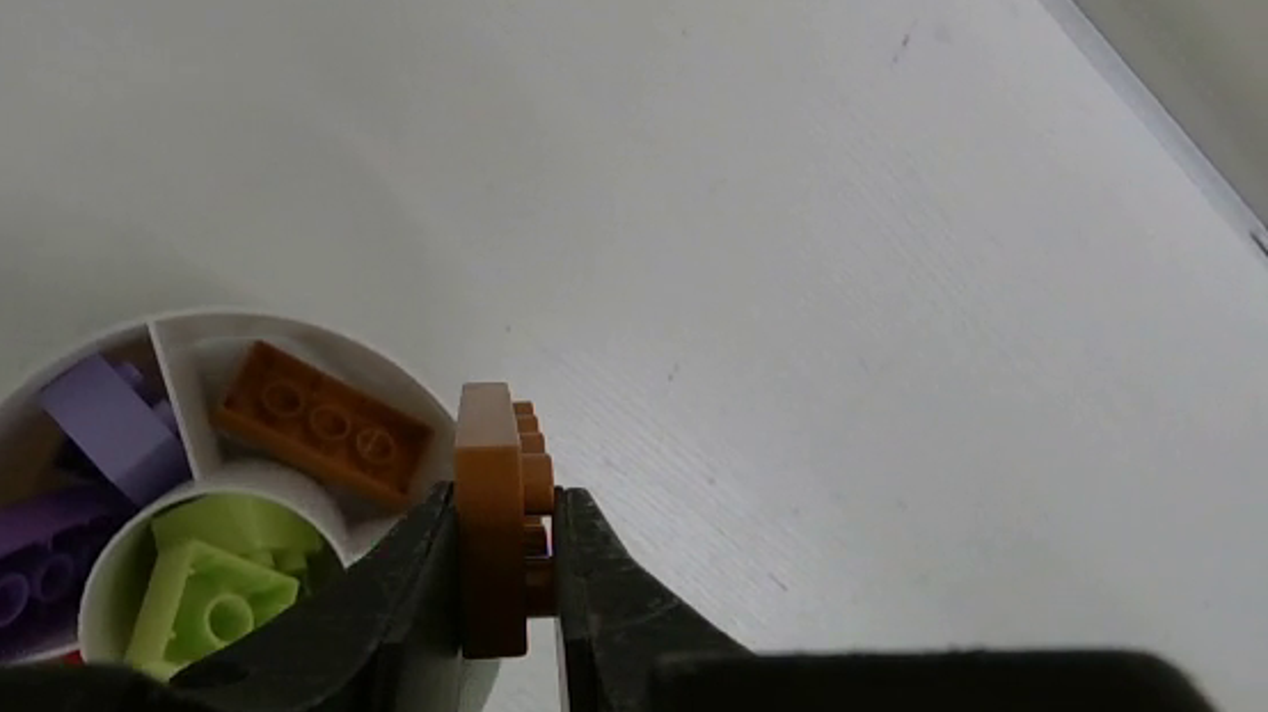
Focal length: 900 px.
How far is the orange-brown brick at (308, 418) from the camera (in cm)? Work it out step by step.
True size ~ 6.2 cm
Opposite edges: (235, 382), (415, 472)
Size in the image = sqrt((415 - 235)**2 + (472 - 382)**2) = 201 px
Depth = focal length * true size / size in the image = 900 * 6.2 / 201 = 27.8 cm
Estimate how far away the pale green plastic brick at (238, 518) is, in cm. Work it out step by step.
True size ~ 1.5 cm
Opposite edges: (233, 553), (243, 494)
Size in the image = sqrt((243 - 233)**2 + (553 - 494)**2) = 60 px
Depth = focal length * true size / size in the image = 900 * 1.5 / 60 = 22.5 cm
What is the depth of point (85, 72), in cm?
30.0
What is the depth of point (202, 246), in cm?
31.0
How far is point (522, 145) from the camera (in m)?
0.336
